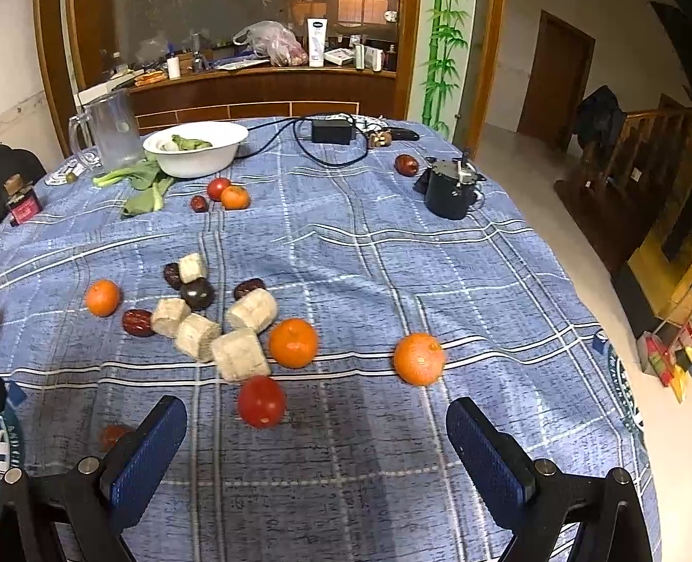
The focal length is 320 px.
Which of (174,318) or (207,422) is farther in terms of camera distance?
(174,318)

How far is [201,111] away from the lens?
0.833 meters

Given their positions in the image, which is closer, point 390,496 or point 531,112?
point 390,496

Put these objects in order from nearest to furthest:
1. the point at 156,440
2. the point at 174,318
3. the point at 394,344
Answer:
the point at 156,440
the point at 174,318
the point at 394,344

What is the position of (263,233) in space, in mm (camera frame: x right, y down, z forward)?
(-83, -49, 312)

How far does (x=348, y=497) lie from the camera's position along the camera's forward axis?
14.8cm

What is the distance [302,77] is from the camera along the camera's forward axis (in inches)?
30.79

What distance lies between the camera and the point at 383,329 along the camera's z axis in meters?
0.239

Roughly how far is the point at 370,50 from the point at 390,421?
3.102ft

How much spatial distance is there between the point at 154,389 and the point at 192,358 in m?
0.037

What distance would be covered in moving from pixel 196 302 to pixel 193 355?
2.25 inches

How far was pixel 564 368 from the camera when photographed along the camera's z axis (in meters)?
0.213

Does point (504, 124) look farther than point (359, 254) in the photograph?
Yes

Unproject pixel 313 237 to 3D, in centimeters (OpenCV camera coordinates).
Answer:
(-2.9, -3.9, 28.4)

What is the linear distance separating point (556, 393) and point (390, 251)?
0.198 meters

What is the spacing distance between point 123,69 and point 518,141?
168.29 inches

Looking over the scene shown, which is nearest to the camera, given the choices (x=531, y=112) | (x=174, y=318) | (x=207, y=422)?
(x=207, y=422)

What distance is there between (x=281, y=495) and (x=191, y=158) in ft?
1.260

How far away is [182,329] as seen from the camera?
18.8cm

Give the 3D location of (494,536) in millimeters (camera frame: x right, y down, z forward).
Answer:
(97, 151, 129)

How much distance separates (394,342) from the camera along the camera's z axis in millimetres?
232

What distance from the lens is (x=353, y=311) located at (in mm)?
248

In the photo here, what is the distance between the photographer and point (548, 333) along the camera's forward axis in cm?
24.0
